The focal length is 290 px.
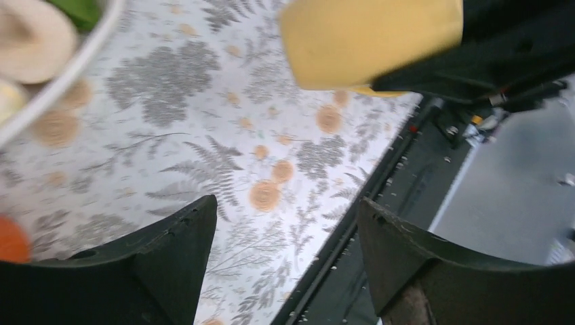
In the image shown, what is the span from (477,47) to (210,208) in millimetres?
167

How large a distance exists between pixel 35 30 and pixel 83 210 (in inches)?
6.84

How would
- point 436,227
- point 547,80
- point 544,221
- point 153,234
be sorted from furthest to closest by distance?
point 544,221
point 436,227
point 547,80
point 153,234

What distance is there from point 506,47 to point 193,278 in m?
0.19

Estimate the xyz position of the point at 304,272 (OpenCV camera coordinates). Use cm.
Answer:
(2.2, 14.8, 40.1)

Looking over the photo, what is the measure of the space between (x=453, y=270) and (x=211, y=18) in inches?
15.36

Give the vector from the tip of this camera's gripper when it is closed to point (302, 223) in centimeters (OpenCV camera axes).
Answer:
(2.0, 6.1, 25.3)

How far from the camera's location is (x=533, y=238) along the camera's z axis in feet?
2.05

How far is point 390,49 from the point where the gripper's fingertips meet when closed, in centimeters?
11.0

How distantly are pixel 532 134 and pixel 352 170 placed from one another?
49.1 centimetres

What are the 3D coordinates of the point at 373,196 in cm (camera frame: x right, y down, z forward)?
(13.2, 4.7, 45.4)

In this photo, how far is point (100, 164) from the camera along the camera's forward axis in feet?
1.01

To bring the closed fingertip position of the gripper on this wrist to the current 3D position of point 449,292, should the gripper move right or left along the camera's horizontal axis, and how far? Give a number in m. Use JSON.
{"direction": "right", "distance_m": 0.037}

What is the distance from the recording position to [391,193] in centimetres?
46.7

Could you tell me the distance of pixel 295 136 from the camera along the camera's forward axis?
0.40m

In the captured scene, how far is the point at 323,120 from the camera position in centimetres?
42.3

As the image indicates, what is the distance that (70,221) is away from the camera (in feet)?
0.97

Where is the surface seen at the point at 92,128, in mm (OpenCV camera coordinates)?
(-209, -39, 307)

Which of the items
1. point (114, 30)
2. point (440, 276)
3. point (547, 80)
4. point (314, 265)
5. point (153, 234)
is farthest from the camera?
point (314, 265)

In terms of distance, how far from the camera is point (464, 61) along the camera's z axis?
16.4 centimetres

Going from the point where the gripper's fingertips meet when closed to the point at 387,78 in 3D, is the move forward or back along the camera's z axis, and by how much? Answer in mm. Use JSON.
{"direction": "forward", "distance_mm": 35}

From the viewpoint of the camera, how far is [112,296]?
0.06 metres

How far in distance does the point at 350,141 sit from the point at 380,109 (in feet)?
0.27

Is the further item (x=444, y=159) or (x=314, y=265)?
(x=444, y=159)

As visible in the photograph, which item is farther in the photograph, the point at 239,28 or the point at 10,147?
the point at 239,28

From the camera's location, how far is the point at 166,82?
0.34 meters

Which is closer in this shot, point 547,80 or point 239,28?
point 547,80
